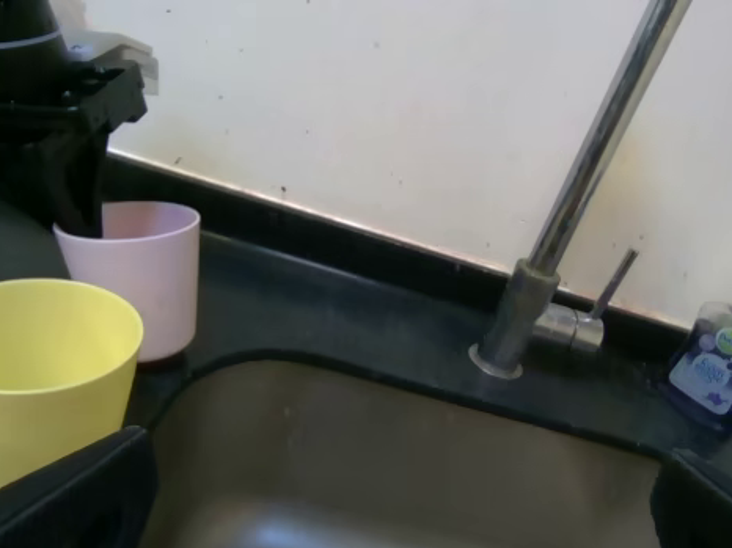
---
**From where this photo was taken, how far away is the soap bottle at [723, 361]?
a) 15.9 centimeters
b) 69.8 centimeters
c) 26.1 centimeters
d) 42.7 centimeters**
d

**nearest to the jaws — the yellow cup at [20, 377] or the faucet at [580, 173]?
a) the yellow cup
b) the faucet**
a

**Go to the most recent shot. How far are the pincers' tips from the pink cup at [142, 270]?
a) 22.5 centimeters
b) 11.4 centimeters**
a

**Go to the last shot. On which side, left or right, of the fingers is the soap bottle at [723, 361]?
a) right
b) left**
a

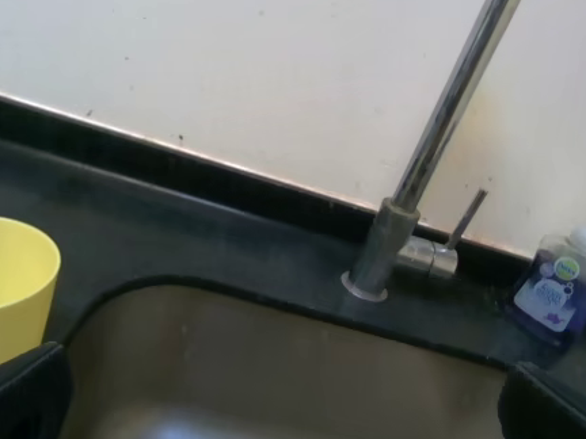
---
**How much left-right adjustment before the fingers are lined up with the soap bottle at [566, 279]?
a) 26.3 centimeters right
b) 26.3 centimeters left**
a

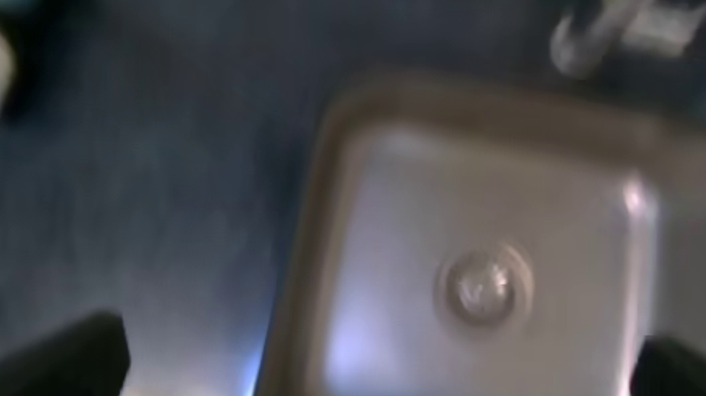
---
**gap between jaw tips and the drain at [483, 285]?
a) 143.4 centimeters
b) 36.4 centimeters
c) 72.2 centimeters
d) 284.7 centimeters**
b

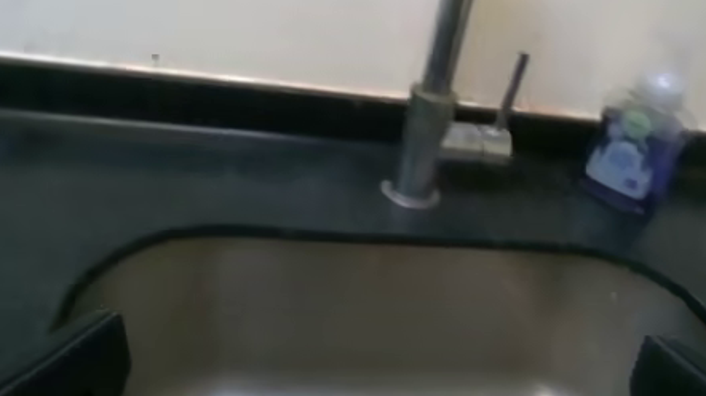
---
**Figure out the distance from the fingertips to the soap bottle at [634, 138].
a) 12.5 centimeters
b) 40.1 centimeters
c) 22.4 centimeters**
b

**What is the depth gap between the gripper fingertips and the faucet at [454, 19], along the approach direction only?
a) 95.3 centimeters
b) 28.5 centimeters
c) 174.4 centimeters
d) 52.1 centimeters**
b

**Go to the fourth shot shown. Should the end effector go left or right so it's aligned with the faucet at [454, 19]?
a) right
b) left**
a

